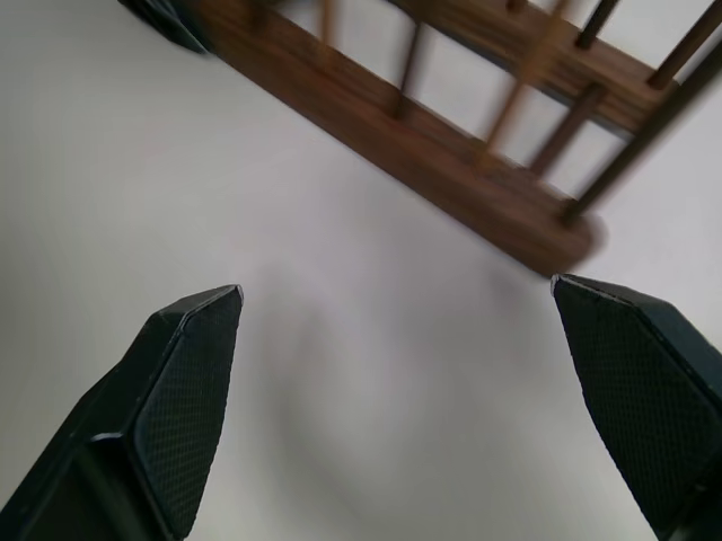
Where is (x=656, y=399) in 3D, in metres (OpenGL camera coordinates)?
(0.045, -0.020, -0.066)

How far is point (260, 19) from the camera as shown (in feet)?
0.623

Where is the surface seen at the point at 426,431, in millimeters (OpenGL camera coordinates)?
(22, -49, -135)

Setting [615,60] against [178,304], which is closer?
[178,304]

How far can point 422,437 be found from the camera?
0.134 metres

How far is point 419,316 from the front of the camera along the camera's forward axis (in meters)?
0.155

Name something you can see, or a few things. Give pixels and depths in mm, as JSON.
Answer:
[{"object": "rack", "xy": [451, 169], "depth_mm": 165}]

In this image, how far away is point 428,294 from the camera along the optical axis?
160mm

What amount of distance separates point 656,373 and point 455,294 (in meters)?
0.096

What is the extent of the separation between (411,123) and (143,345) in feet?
0.450

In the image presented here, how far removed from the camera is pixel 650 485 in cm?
6.8

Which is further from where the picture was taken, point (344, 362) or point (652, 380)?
point (344, 362)

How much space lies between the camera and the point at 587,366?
8.7 centimetres

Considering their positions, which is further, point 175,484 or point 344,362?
point 344,362

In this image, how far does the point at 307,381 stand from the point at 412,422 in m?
0.035

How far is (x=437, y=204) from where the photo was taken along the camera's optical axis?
17.8 cm

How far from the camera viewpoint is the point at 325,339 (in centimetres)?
14.7

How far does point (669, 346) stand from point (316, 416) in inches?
3.80
